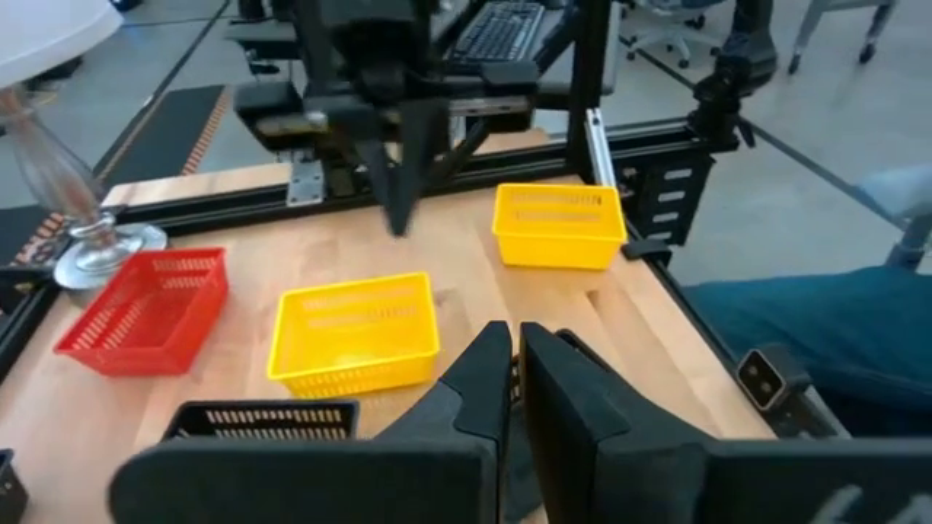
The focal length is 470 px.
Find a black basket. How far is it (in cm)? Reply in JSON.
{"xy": [243, 419], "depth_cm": 40.0}
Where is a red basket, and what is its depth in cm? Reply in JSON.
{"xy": [137, 335], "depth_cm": 52.4}
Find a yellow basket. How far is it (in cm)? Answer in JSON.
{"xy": [568, 242], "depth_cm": 54.9}
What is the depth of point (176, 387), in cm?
47.1
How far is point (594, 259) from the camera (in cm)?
56.4
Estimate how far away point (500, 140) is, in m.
0.84
